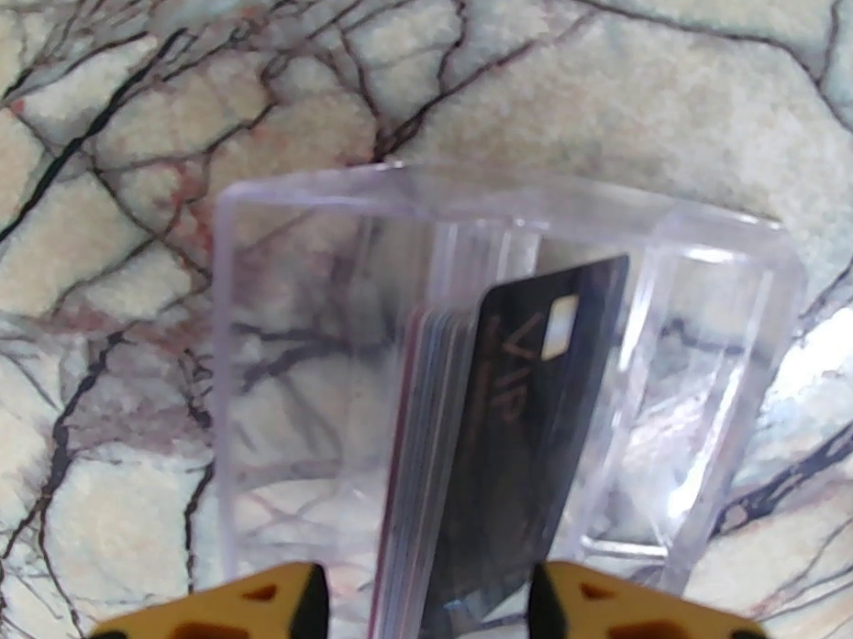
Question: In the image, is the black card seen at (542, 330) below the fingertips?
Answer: No.

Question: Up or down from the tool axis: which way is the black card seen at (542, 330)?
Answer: Move the gripper up.

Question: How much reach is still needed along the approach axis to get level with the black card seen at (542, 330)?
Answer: 1.1 inches forward.

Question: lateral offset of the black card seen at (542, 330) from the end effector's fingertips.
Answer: Probably 1.0 inches right.

